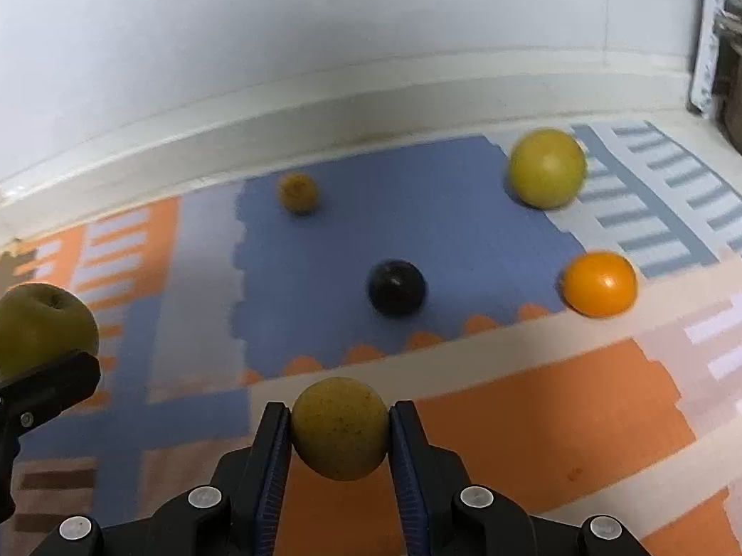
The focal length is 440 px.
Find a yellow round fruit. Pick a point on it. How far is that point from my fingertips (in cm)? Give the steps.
Where the fingertips would meet: pixel (342, 417), depth ≈ 12.9 cm
Yellow round fruit: pixel (338, 415), depth ≈ 10.6 cm
Ahead = object depth − fingertip depth = 10.6 − 12.9 = -2.3 cm
Right of the fingertips ≈ -0.1 cm
Down from the fingertips ≈ -0.7 cm
Total distance = √(ahead² + right² + down²) = √((-2.3)² + (-0.1)² + (-0.7)²) = 2.4 cm
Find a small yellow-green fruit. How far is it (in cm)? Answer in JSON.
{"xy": [38, 322], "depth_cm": 13.2}
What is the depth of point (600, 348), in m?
0.175
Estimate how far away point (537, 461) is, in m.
0.146
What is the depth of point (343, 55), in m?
0.302
